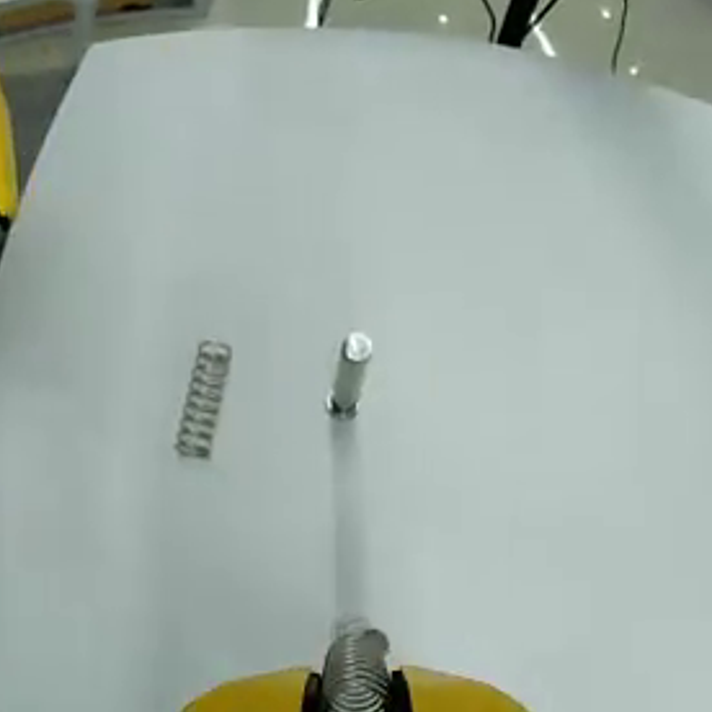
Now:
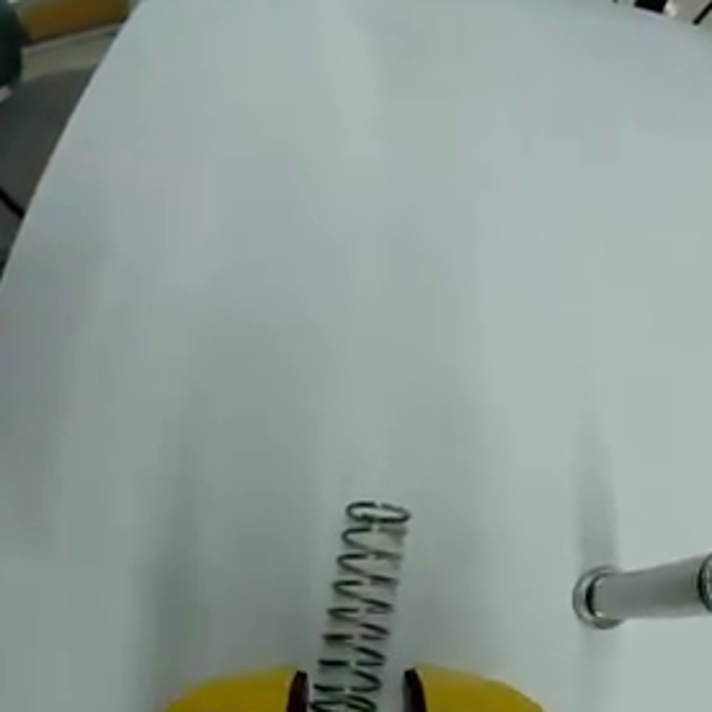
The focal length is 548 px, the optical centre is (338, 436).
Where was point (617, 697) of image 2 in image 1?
[355, 461]
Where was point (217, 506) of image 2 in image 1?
[134, 360]
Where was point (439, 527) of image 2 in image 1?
[249, 366]
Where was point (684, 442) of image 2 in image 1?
[406, 325]
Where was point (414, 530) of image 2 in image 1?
[235, 367]
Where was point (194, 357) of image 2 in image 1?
[124, 287]
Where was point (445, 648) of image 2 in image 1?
[250, 426]
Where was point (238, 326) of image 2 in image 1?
[149, 270]
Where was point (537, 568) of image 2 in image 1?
[303, 387]
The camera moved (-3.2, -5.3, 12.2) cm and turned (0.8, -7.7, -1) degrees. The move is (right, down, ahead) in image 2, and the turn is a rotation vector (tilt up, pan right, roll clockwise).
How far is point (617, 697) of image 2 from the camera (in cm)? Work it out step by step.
In image 1: (355, 461)
Lens distortion: too large to triangulate
Depth by eye: about 11.6 cm
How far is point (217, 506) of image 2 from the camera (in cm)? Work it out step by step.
In image 1: (134, 360)
Lens distortion: too large to triangulate
Depth by eye: about 13.7 cm
